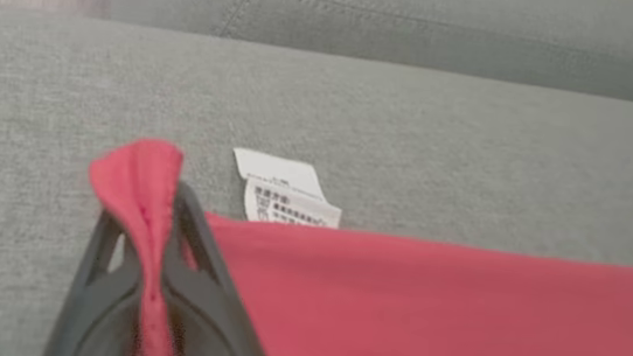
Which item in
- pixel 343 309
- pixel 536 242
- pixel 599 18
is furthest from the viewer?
pixel 599 18

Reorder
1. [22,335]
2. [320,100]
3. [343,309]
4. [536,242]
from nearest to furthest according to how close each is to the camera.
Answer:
1. [22,335]
2. [343,309]
3. [536,242]
4. [320,100]

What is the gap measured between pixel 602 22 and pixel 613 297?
418mm

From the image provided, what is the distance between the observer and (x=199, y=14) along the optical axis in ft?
1.342

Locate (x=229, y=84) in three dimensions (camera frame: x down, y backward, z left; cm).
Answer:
(-3.4, -20.8, 3.1)

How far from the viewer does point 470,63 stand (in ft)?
1.516

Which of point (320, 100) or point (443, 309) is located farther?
point (320, 100)

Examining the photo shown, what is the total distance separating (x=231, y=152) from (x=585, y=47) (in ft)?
1.354

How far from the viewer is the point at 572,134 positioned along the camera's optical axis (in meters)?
0.271

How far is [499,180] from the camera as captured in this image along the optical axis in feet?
0.699

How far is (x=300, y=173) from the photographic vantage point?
17.4 centimetres

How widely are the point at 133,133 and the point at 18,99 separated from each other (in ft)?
0.120

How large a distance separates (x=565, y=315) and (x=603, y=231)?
65mm

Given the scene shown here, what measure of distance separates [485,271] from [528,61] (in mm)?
367

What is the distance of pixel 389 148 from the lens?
205mm

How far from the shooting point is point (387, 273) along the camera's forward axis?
14.2 centimetres

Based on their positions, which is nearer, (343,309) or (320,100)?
(343,309)

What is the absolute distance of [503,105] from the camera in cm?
27.8

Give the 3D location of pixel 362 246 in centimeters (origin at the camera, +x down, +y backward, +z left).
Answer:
(1.6, -14.3, -1.0)

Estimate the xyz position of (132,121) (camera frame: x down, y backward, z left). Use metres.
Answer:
(-0.017, -0.164, 0.054)

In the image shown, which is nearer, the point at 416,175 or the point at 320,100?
the point at 416,175

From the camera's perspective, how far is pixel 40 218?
123 mm

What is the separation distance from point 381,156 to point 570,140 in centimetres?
10.4
